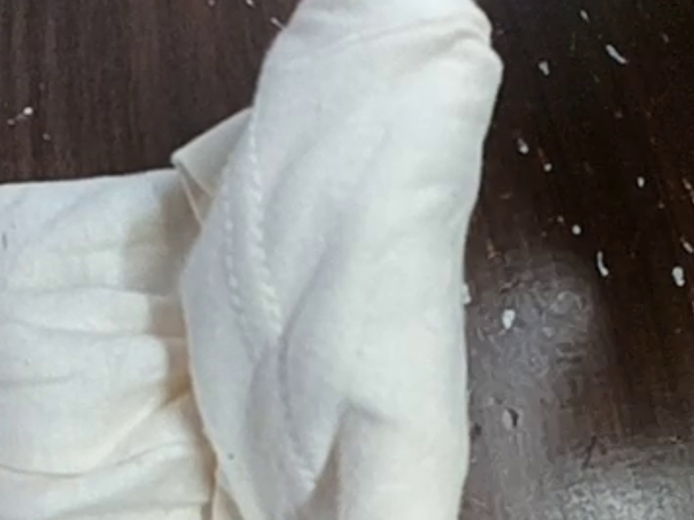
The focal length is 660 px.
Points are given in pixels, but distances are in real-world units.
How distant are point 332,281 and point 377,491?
2.4 cm

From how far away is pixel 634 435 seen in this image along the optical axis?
0.114 m

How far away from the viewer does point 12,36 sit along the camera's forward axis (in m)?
0.136

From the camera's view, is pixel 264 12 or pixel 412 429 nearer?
pixel 412 429

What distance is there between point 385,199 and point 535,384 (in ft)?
0.200

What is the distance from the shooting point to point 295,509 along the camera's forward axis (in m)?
0.077

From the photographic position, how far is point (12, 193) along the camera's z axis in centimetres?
11.0

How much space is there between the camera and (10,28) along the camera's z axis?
0.137m

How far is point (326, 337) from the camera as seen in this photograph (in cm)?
7.1

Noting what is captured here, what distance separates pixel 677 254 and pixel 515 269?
0.038 meters

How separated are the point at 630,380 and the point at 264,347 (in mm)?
78

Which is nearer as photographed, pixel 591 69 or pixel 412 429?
pixel 412 429

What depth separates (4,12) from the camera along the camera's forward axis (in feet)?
0.456

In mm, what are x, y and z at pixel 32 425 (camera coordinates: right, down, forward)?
(-47, 24, 88)

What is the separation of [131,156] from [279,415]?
0.074 metres

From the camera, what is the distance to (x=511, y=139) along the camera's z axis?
0.440 feet

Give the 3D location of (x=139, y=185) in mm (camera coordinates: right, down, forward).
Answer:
(-37, -13, 113)

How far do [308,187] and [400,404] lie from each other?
2.6 centimetres

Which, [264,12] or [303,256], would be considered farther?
[264,12]

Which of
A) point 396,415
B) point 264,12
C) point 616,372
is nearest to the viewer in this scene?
point 396,415

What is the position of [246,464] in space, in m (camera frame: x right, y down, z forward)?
(-0.013, 0.026, 0.080)

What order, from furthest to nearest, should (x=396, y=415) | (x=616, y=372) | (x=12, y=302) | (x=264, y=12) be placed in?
(x=264, y=12)
(x=616, y=372)
(x=12, y=302)
(x=396, y=415)

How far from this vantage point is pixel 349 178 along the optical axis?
73mm
